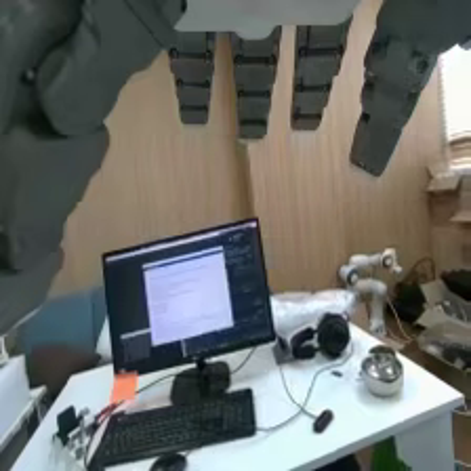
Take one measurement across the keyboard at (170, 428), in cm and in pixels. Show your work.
Real size ≈ 43.5 cm
Edge pixels: (101, 442), (253, 412)
Apparent size = sqrt((253 - 101)^2 + (442 - 412)^2) = 155 px
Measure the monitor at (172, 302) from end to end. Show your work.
Real size ≈ 53.9 cm
Edge pixels: (109, 317), (266, 280)
Apparent size = sqrt((266 - 109)^2 + (317 - 280)^2) = 161 px
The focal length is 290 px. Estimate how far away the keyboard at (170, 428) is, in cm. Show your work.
Depth = focal length * real size / apparent size = 290 * 43.5 / 155 = 81.4 cm
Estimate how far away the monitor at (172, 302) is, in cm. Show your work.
Depth = focal length * real size / apparent size = 290 * 53.9 / 161 = 97.1 cm
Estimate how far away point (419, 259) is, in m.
3.207
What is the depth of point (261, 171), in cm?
256.9
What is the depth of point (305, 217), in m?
2.665
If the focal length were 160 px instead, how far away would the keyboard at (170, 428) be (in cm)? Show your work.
Depth = focal length * real size / apparent size = 160 * 43.5 / 155 = 44.9 cm
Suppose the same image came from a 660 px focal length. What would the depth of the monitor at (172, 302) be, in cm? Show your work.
Depth = focal length * real size / apparent size = 660 * 53.9 / 161 = 221.0 cm
